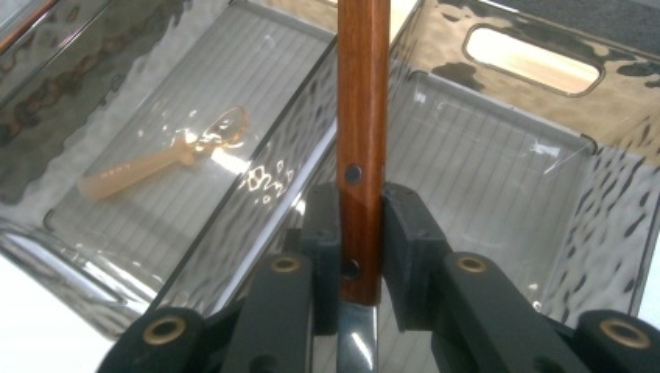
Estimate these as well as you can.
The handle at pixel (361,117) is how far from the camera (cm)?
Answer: 8.3 cm
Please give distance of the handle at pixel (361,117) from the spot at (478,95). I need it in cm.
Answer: 22.2 cm
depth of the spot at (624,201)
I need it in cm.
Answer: 18.1 cm
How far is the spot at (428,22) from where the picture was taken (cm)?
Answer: 24.1 cm
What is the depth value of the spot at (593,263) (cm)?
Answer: 18.2 cm
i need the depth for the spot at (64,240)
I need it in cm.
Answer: 24.4 cm
